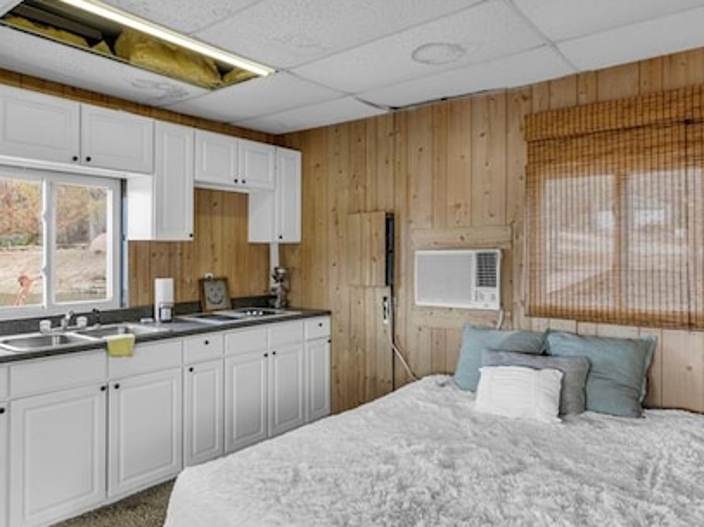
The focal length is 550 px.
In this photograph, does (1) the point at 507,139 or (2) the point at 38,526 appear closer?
(2) the point at 38,526

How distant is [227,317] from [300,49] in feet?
6.69

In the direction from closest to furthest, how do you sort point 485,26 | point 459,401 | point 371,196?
point 485,26 → point 459,401 → point 371,196

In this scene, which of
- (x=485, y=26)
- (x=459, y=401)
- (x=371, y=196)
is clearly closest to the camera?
(x=485, y=26)

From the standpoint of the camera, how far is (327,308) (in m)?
4.45

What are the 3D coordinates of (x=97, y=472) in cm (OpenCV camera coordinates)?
(-136, 111, 291)

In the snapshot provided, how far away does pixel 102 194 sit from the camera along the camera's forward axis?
3.63 m

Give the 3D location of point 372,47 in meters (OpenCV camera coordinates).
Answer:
(0.10, -1.10, 2.76)

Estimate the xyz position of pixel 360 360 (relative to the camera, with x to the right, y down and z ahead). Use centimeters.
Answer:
(6, 74, 423)

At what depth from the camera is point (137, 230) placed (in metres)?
3.57

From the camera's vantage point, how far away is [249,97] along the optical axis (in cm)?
355

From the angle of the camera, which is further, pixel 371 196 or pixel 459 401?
pixel 371 196

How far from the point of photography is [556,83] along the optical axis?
332cm

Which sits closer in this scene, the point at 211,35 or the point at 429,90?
the point at 211,35

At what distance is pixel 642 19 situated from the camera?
2520 mm

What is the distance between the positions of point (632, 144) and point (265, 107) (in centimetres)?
232

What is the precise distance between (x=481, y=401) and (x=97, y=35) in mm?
2727

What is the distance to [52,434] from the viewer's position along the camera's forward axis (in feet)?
8.91

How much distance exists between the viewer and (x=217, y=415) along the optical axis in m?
3.53

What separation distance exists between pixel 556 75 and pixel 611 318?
4.72ft

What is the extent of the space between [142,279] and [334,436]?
201 centimetres

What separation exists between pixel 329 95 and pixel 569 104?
147 centimetres

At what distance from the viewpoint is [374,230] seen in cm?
408
